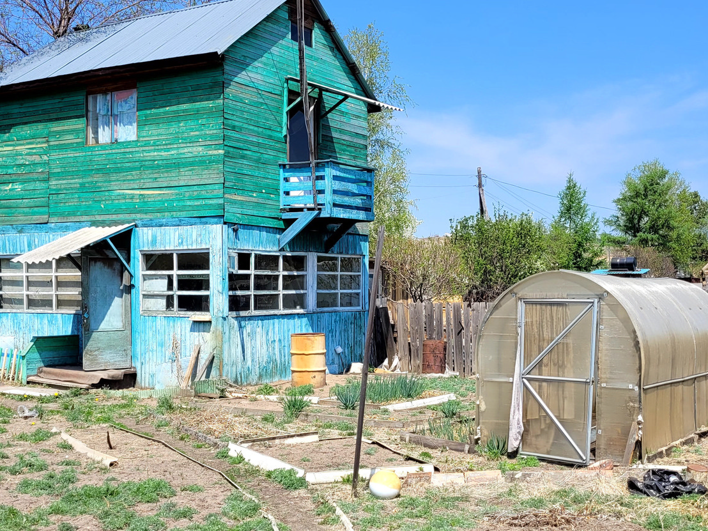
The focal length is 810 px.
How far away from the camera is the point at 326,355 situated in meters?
20.0

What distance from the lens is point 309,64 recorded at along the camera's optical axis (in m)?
21.1

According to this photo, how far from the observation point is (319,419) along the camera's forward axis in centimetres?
1413

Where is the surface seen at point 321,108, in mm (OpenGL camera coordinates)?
(-864, 4073, -21432)

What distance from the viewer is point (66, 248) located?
17405 mm

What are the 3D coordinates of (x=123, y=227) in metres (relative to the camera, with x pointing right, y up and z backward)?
(-5.28, 0.85, -18.51)

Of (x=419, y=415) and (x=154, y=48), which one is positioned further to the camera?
(x=154, y=48)

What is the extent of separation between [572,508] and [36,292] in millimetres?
15725

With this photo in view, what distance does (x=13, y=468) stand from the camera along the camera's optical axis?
10.1 meters

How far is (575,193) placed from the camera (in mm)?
43136

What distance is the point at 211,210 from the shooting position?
1781cm

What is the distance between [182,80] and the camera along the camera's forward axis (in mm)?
18533

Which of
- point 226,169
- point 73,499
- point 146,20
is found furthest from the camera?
point 146,20

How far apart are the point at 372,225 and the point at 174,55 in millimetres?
13857

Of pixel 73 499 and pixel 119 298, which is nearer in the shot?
pixel 73 499

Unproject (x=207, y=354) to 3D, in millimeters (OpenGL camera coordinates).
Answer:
(-3211, -1963, -17609)

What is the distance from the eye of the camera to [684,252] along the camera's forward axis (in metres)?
48.3

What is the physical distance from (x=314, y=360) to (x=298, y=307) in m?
2.10

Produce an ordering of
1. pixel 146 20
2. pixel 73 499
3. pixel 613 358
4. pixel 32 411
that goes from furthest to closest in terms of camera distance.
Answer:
pixel 146 20 > pixel 32 411 > pixel 613 358 > pixel 73 499

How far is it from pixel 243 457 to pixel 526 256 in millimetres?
19157

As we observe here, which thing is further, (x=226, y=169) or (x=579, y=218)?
(x=579, y=218)

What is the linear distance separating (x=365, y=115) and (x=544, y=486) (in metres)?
15.5

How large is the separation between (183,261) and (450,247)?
14475 mm
